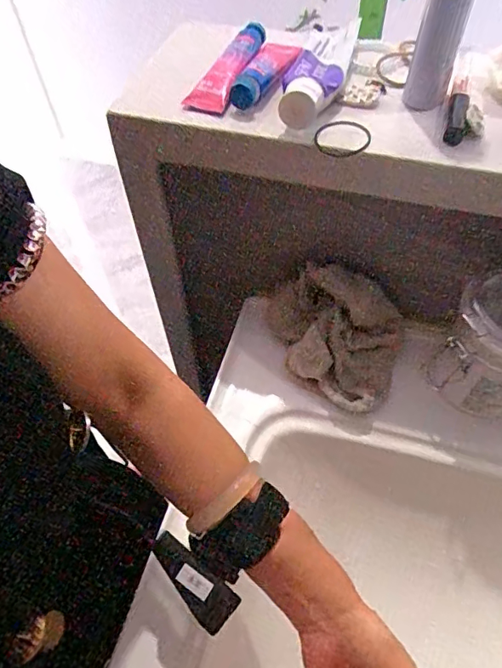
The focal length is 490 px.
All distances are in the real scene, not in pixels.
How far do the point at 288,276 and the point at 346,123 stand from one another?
16.4 cm

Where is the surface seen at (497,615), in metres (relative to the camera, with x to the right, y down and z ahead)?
(0.239, 0.274, 0.474)

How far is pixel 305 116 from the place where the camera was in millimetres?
376

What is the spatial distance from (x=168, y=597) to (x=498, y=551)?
12.45 inches

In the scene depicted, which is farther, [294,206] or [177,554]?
[294,206]

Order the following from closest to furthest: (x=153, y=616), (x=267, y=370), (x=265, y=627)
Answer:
1. (x=153, y=616)
2. (x=265, y=627)
3. (x=267, y=370)

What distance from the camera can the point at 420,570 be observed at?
19.77 inches

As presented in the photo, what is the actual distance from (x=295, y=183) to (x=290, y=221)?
4.5cm

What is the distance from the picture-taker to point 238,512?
0.341m

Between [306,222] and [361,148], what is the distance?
86 millimetres

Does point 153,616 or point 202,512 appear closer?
point 202,512

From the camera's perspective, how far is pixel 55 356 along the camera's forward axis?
0.982ft

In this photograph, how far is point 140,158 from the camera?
45.8 centimetres

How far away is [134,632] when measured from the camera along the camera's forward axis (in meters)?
0.382

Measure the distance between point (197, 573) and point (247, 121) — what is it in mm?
343

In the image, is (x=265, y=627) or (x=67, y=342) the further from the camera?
(x=265, y=627)

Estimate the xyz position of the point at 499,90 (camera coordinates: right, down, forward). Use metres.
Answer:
(0.201, -0.198, 0.396)

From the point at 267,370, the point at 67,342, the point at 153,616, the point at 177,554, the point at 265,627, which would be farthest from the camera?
the point at 267,370

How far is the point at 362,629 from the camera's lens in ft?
1.035

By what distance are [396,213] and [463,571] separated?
0.360 metres

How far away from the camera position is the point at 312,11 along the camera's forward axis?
1.421 metres

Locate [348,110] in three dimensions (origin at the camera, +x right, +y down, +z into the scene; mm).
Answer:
(80, -183, 399)

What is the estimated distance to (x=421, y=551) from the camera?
500mm
